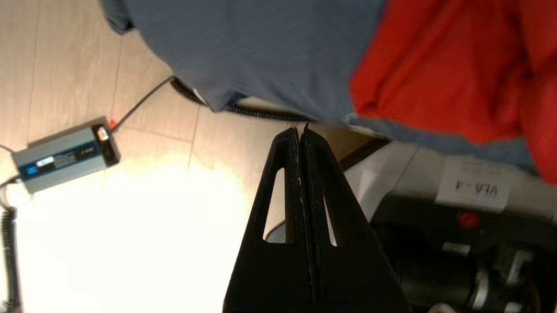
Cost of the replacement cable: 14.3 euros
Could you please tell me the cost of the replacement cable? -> 14.3 euros
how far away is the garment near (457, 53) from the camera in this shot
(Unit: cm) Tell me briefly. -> That's 17.5cm.
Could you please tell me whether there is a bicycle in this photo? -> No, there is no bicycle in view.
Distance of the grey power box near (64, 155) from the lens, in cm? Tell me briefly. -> It's 76.9cm away.
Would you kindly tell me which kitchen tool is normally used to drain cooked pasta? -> A colander
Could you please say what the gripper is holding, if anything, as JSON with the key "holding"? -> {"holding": null}
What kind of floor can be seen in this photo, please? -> The floor is light-coloured and looks like wood.
